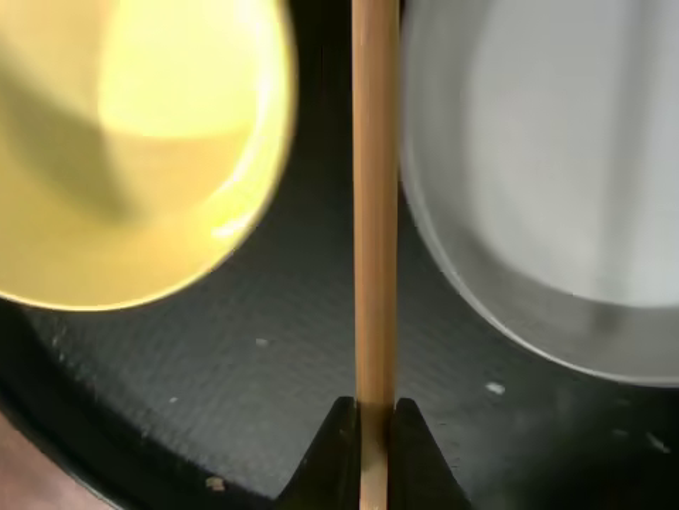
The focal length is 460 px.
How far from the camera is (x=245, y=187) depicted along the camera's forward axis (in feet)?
0.50

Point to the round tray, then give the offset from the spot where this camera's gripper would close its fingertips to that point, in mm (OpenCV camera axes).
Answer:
(497, 386), offset (57, 17, 84)

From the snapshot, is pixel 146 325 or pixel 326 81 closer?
pixel 326 81

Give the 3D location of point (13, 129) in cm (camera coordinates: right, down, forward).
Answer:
(-10.6, -4.1, 15.4)

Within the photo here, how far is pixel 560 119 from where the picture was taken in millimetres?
146

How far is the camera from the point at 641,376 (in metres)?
0.15

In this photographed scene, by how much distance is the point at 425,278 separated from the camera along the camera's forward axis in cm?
16.8

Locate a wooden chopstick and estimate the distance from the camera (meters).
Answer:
(372,213), 0.083 meters

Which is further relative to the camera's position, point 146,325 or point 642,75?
point 146,325

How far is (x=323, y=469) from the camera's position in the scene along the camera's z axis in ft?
0.21

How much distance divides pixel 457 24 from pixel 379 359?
0.350 feet

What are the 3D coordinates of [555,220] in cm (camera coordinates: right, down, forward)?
(7.5, -1.2, 15.6)

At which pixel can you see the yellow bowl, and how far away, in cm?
(102, 142), 16.0 cm

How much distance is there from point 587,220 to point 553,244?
14 millimetres

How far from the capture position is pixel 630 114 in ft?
0.47

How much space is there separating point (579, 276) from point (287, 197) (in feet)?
0.36

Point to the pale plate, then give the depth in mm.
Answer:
[624,186], 151 mm

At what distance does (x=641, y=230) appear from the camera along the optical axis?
0.506 ft

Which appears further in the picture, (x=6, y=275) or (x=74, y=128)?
(x=74, y=128)

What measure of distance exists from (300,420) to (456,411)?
6.4 centimetres

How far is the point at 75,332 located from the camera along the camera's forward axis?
18.5 cm
